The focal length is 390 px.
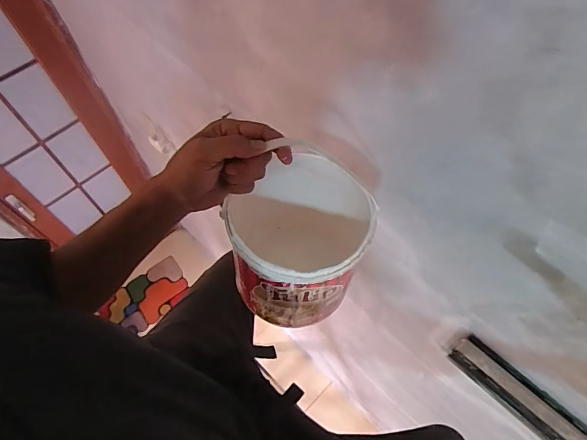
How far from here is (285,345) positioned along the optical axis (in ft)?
6.626

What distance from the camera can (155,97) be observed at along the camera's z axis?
4.855 ft

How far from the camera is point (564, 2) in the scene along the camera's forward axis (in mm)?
295

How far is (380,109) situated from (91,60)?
1.274 meters

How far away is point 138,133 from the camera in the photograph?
1.639 m

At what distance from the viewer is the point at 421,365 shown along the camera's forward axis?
1.001m

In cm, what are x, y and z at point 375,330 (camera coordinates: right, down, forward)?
(22.6, 30.4, 107.9)

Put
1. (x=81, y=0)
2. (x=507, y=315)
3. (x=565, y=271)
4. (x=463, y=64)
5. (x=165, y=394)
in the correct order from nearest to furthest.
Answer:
(x=165, y=394) < (x=463, y=64) < (x=565, y=271) < (x=507, y=315) < (x=81, y=0)

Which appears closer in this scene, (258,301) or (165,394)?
(165,394)

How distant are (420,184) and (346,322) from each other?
0.779 metres

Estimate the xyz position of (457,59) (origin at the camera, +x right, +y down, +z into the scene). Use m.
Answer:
(0.161, -0.158, 0.385)

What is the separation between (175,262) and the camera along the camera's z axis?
227.5 cm

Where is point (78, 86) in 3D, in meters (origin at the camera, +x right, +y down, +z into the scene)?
(-0.828, -0.512, 1.511)

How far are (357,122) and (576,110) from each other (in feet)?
0.908

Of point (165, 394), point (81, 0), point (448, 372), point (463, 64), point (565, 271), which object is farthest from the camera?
point (81, 0)

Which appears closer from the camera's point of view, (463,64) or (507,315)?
(463,64)

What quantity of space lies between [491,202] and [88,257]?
477mm

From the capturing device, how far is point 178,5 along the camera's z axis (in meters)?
0.725

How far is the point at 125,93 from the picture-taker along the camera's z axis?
58.40 inches

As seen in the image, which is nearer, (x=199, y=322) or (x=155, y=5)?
(x=199, y=322)

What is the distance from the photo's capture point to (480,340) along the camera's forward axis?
0.698m

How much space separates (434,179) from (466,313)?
0.965 feet

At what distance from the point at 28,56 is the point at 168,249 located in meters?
1.275
